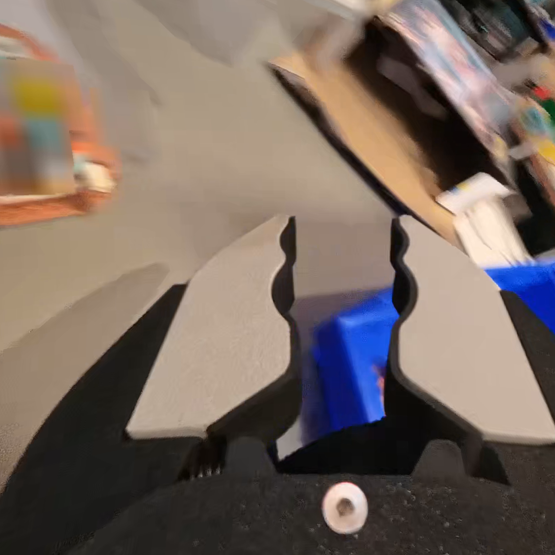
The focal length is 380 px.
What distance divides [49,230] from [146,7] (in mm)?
191

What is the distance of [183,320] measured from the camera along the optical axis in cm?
8.9

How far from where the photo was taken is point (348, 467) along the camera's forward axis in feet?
0.63

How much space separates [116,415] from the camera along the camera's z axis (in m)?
0.07

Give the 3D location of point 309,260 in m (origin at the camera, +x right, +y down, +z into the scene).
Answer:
(0.026, -0.013, 0.277)

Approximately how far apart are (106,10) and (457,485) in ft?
1.05

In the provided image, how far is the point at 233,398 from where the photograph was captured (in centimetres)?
7.2

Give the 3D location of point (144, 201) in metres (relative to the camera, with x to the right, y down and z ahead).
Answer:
(-0.072, -0.044, 0.226)

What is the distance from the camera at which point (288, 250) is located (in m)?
0.12

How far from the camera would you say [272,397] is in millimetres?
73

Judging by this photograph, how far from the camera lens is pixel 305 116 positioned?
338 millimetres

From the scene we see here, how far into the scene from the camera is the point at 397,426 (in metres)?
0.08

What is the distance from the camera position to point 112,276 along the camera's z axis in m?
0.20

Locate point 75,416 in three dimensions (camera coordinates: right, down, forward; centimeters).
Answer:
(-3.3, 2.3, 7.3)

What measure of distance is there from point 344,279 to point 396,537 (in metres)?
0.25

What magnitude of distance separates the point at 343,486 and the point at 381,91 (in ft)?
1.58
